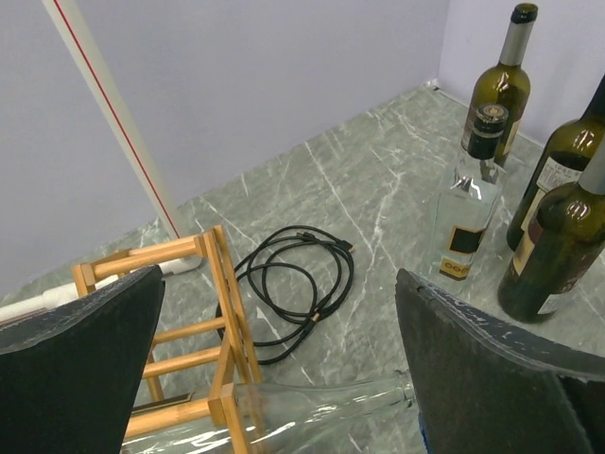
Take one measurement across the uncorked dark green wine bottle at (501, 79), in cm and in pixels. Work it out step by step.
Physical size ≈ 6.6 cm
Edges: (483, 73), (529, 89)
Size in the image = √((529 - 483)² + (89 - 73)²) = 49 px
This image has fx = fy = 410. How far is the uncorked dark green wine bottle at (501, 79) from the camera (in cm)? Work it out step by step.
Distance = focal length · physical size / size in the image = 410 · 6.6 / 49 = 55.2 cm
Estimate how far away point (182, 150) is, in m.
0.695
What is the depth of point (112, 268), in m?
0.379
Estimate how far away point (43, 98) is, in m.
0.537
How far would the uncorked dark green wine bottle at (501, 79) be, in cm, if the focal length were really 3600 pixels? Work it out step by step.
Distance = focal length · physical size / size in the image = 3600 · 6.6 / 49 = 484.9 cm
